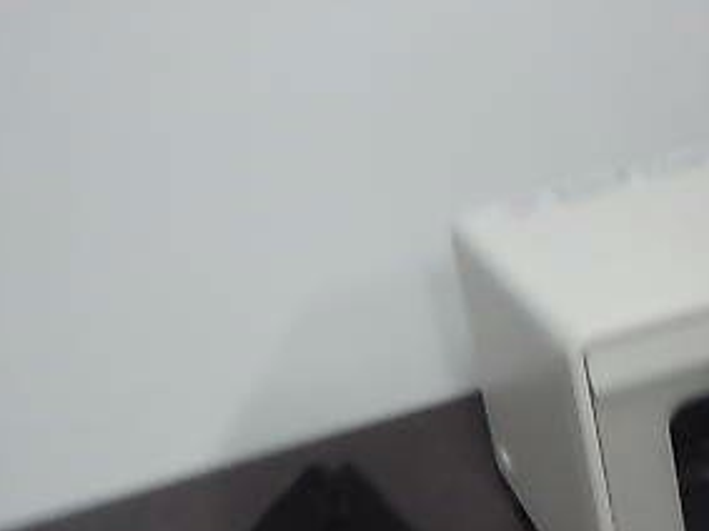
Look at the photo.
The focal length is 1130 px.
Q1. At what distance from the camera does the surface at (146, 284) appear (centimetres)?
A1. ~84.6 cm

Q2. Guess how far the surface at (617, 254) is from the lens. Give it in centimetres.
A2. ~56.7 cm

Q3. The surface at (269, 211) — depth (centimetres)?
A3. ~84.9 cm

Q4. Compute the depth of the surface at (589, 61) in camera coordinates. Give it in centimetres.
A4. ~86.3 cm

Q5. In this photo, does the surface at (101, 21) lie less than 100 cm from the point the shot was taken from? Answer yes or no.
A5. yes

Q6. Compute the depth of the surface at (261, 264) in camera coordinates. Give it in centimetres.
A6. ~85.9 cm

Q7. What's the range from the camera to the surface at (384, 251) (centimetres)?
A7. ~87.6 cm

